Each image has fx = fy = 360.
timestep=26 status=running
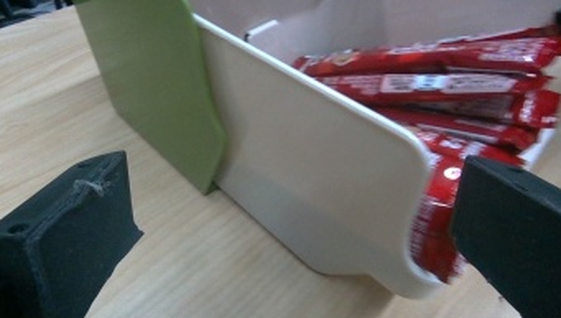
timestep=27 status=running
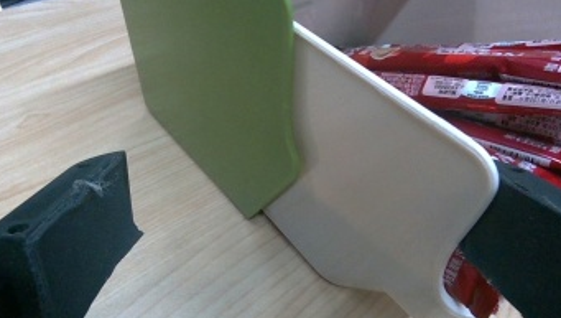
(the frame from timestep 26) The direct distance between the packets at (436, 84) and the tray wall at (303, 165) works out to 7.8cm.
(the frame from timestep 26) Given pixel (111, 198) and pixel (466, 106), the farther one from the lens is pixel (466, 106).
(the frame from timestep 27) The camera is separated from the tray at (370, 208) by 10.9cm.
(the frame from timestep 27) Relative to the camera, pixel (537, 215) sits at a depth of 7.0cm.
